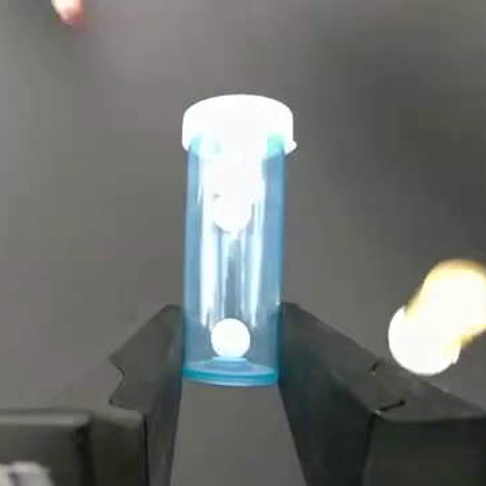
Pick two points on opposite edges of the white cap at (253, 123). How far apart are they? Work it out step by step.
True size ≈ 2.5 cm
Opposite edges: (184, 120), (292, 125)
Size in the image = √((292 - 184)² + (125 - 120)²) = 108 px
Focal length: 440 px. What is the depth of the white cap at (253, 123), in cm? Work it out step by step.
Depth = focal length · true size / size in the image = 440 · 2.5 / 108 = 10.2 cm
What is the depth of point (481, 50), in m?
0.251
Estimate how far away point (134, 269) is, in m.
0.250
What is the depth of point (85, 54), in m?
0.346
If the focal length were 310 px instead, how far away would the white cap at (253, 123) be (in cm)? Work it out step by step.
Depth = focal length · true size / size in the image = 310 · 2.5 / 108 = 7.2 cm
